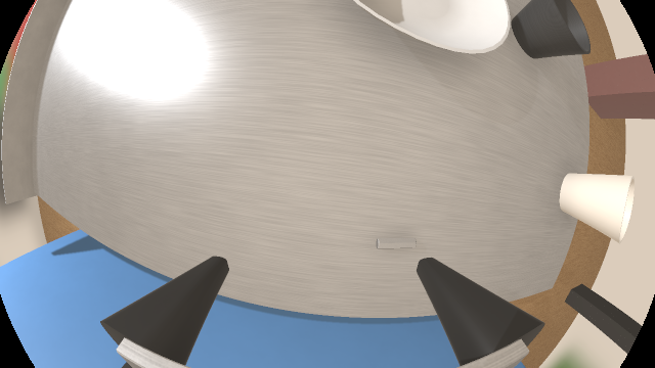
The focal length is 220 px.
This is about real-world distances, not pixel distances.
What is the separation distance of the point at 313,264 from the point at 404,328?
1.093 ft

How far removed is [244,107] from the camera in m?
0.155

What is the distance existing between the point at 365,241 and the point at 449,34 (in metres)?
0.197

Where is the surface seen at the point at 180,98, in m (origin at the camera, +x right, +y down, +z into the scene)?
(-0.133, -0.077, 0.152)

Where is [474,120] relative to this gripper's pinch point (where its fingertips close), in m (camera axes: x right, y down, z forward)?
(0.133, -0.093, 0.071)

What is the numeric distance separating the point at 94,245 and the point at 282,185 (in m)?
0.694

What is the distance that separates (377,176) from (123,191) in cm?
27.1

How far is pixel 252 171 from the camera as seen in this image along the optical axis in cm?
16.3

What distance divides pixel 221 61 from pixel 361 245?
19.8 centimetres

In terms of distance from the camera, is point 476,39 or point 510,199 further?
point 510,199

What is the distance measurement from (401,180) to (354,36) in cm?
12.4

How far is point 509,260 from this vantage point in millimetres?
179

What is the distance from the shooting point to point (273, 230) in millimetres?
171

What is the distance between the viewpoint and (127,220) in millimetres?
171

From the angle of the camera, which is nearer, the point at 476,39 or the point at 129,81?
the point at 476,39

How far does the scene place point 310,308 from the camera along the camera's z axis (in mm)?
184

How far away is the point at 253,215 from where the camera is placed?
16.8 cm

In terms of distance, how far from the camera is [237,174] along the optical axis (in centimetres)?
16.3

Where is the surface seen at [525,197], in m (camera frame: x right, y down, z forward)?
(0.220, 0.015, 0.167)

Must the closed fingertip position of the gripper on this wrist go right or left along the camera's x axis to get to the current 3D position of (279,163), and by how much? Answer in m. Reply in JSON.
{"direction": "left", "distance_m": 0.035}

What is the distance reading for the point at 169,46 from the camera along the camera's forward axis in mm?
142

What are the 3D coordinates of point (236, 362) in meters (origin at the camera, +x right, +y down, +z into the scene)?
(-0.139, 0.274, 0.229)

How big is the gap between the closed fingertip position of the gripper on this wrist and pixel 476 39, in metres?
0.208
